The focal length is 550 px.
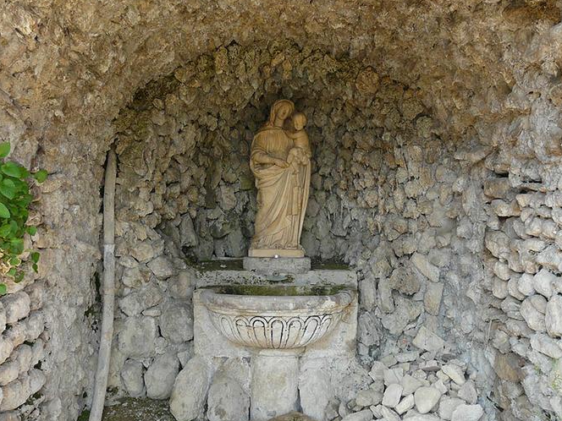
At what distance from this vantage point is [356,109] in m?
4.71

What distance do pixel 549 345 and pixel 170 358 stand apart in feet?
8.98

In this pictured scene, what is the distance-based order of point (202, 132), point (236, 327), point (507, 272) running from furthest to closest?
point (202, 132), point (236, 327), point (507, 272)

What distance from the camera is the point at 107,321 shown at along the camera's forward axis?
157 inches

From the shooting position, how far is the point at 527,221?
3083 millimetres

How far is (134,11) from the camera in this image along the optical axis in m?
3.13

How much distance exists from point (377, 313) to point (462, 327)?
0.79 meters

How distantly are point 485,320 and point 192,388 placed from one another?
2154 mm

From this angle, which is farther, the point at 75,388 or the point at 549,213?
the point at 75,388

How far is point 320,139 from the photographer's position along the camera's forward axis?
16.8 ft

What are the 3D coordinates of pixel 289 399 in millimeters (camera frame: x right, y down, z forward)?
(66, 1389, 4016)

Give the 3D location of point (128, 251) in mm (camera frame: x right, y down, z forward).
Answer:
(-1165, 314, 4222)

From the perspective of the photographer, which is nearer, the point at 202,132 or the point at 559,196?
the point at 559,196

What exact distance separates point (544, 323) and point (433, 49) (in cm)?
180

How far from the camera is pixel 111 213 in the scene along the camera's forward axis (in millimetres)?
4083

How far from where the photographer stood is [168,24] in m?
3.52

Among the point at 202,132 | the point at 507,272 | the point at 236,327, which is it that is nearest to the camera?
the point at 507,272

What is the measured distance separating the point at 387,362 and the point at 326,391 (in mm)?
511

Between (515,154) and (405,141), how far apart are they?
1.22 meters

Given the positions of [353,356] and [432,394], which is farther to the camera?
[353,356]

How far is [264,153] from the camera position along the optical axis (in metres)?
4.54

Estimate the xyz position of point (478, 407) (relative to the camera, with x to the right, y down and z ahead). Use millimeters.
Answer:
(1237, 1232, 3393)

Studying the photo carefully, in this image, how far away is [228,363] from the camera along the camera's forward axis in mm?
4195
